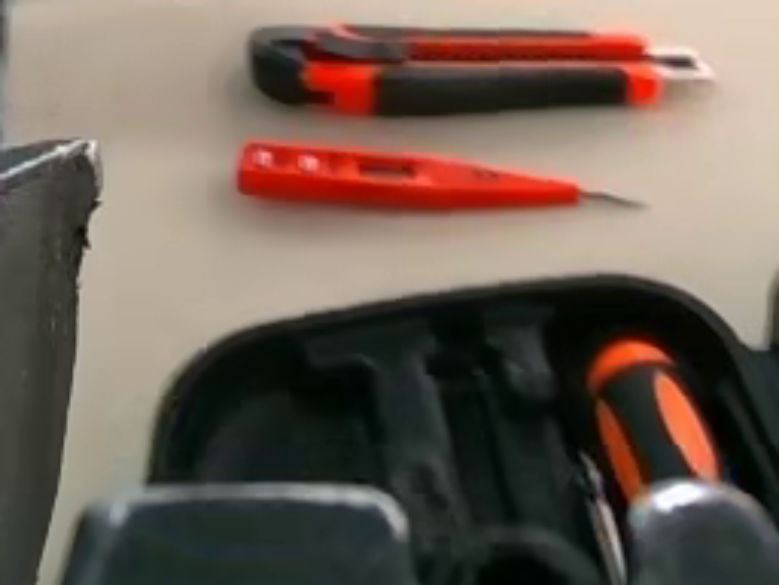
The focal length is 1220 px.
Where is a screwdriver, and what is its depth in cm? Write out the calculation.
Location: (649, 418)
Endpoints: (600, 437), (691, 401)
Apparent size = √((691 − 600)² + (437 − 401)²) = 98 px
Physical size ≈ 2.2 cm
Depth = focal length × physical size / apparent size = 1220 × 2.2 / 98 = 27.4 cm
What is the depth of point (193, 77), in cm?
41.6
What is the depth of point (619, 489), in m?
0.266
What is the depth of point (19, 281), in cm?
8.1
